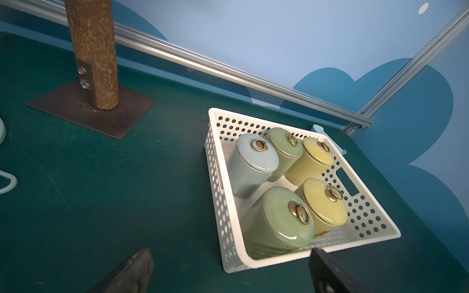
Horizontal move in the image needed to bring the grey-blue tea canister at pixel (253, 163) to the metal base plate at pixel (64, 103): left.
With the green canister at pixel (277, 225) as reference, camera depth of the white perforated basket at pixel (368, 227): farther.
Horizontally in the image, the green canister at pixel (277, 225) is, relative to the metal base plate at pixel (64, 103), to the right.
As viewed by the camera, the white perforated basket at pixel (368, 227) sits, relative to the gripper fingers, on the right.
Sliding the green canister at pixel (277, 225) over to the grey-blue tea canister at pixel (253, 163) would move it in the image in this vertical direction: up.
